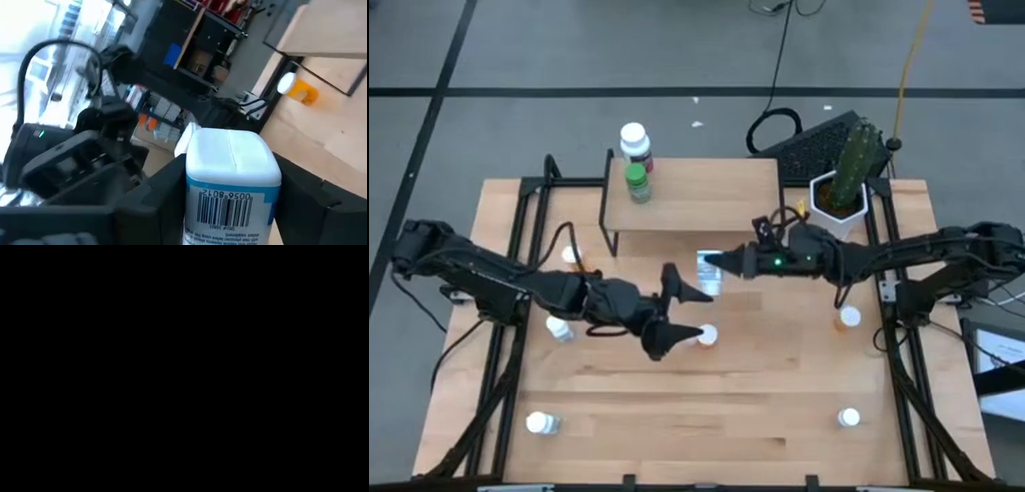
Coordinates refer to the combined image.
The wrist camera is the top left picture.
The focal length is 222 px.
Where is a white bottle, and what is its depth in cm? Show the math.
Pixel: (231, 187)
Endpoints: (186, 185), (279, 189)
Span in pixels = √((279 − 186)² + (189 − 185)²) = 93 px
Physical span ≈ 3.3 cm
Depth = focal length × physical span ÷ span in pixels = 222 × 3.3 ÷ 93 = 7.9 cm
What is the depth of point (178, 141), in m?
2.73
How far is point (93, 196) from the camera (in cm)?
15.9
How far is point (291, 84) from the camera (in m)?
0.42
